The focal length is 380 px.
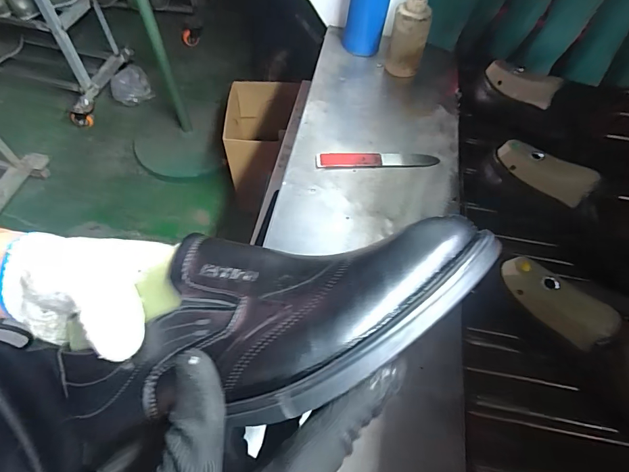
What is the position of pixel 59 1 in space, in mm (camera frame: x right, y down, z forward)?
(-865, -797, 1290)

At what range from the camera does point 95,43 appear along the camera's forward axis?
153.1 centimetres

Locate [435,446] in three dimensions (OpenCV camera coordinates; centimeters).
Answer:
(11.1, 19.3, 34.6)

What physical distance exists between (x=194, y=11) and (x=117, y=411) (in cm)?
199.6

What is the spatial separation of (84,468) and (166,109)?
143.1 centimetres

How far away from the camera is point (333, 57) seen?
2.098 feet

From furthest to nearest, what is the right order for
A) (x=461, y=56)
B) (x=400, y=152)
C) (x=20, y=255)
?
(x=461, y=56), (x=400, y=152), (x=20, y=255)

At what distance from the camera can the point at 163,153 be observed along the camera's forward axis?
145.7 cm

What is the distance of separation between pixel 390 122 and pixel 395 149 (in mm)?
55

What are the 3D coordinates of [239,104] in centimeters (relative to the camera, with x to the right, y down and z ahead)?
(-23.8, -42.0, 121.0)

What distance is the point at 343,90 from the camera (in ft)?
1.97

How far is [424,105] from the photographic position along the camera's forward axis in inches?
23.00

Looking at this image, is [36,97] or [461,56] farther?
[36,97]

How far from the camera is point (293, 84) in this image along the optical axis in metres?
1.15

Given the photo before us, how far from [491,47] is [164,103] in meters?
1.31

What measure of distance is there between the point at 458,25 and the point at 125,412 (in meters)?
0.71

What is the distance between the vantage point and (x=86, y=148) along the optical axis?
4.871 ft

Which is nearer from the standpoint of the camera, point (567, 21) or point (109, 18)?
point (567, 21)

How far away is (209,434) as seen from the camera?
172 millimetres

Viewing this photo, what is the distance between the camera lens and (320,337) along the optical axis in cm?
17.7

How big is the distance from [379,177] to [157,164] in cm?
118.2

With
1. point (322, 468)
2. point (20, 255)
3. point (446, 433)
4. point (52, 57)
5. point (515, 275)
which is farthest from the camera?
point (52, 57)
